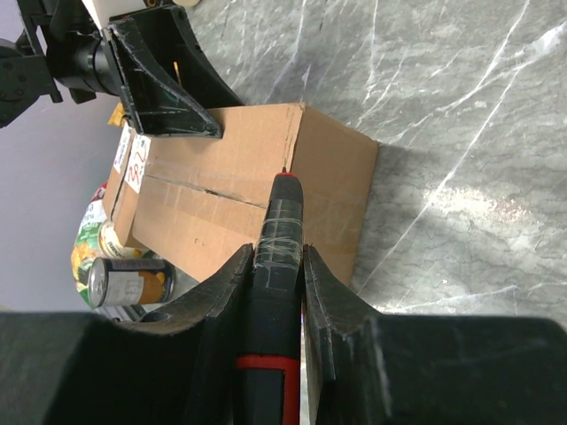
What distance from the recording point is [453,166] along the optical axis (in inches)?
10.60

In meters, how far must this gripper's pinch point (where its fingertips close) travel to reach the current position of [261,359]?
0.052

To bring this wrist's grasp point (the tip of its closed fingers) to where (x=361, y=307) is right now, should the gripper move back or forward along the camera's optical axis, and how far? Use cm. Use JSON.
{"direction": "back", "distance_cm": 6.5}

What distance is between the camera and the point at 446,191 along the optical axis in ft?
0.887

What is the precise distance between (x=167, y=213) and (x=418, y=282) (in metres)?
0.263

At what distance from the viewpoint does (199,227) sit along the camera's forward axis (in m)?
0.328

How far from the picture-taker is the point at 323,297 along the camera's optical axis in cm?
9.1

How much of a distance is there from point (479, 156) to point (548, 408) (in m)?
0.263

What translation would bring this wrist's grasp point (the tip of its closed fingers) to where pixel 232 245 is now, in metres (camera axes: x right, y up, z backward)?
(-0.042, -0.010, -0.135)

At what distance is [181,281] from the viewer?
1.806 ft

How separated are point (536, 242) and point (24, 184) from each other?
0.830 meters

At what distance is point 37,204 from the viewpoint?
705 mm

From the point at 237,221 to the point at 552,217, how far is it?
22.0 centimetres

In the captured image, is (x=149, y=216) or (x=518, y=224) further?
(x=149, y=216)

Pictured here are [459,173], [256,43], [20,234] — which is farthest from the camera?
[20,234]

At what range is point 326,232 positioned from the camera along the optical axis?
28.2 cm

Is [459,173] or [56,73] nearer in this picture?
[459,173]

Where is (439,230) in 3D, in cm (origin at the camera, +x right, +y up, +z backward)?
(11.7, -1.6, -27.0)

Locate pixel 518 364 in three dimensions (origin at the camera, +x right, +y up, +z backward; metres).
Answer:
(0.021, -0.014, -0.031)

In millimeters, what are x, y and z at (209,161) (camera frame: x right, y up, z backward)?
(-77, 47, -332)

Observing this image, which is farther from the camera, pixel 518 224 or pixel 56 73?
pixel 56 73

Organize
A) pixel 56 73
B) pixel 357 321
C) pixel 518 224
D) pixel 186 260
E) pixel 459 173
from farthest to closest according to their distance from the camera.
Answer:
1. pixel 56 73
2. pixel 186 260
3. pixel 459 173
4. pixel 518 224
5. pixel 357 321

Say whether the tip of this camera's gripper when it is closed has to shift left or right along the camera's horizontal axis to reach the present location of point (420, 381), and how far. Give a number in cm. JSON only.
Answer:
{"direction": "right", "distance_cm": 1.7}

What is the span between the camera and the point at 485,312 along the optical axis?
241mm

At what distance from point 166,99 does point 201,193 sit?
0.092 m

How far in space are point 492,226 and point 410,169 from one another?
0.260 feet

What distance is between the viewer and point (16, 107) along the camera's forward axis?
32.5 centimetres
